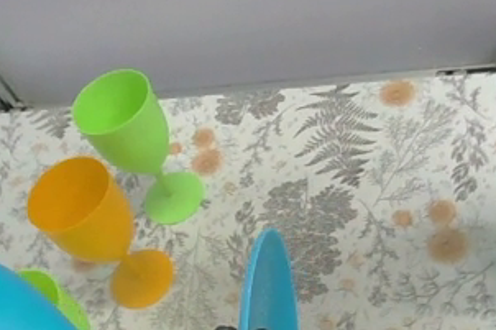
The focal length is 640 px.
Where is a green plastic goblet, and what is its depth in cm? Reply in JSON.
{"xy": [143, 143], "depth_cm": 62.9}
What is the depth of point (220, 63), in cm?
85.7
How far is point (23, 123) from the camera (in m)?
0.908
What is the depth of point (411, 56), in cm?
80.3
